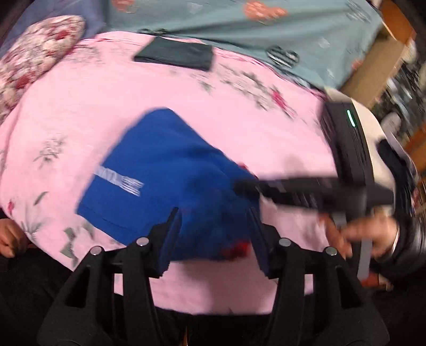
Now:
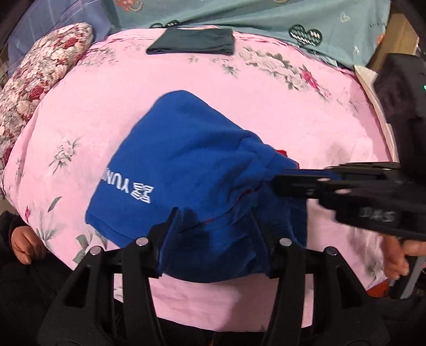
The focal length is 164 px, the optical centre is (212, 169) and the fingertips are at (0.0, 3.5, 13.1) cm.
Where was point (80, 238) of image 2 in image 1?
[68, 231]
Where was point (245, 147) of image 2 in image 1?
[212, 160]
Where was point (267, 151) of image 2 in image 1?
[231, 165]
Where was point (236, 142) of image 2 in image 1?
[206, 156]
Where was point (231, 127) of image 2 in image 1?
[202, 143]
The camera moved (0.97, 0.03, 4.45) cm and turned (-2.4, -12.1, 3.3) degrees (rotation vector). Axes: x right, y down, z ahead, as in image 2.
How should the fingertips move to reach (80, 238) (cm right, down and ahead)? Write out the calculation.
Match in image 1: (68, 231)
Lens distortion: too large to triangulate
Estimated depth ~ 14.3 cm
Right of the camera ~ -16.8 cm
Down from the camera ~ 8.8 cm
Offset = (right, down, depth) - fingertips = (-16.8, 8.8, 14.3) - (0.0, 3.5, 13.1) = (-16.8, 5.3, 1.2) cm
Would the fingertips close on that exact spot? no
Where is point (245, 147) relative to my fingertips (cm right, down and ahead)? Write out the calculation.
Match in image 1: (212, 160)
Lens distortion: small
Without the rotation = (212, 160) rotated by (2.4, 12.1, -3.3) degrees = (246, 152)
Parallax in y = 152 - 147 = 5 px, too small to triangulate
Estimated depth ~ 15.3 cm
Right of the camera = (x - centre x) * depth / focal length = (245 - 212) * 15.3 / 164 = 3.1 cm
Down from the camera = (y - centre y) * depth / focal length = (147 - 169) * 15.3 / 164 = -2.1 cm
Offset = (right, down, depth) - fingertips = (3.1, -2.1, 15.3) - (0.0, 3.5, 13.1) = (3.1, -5.6, 2.2) cm
Would the fingertips close on that exact spot? no
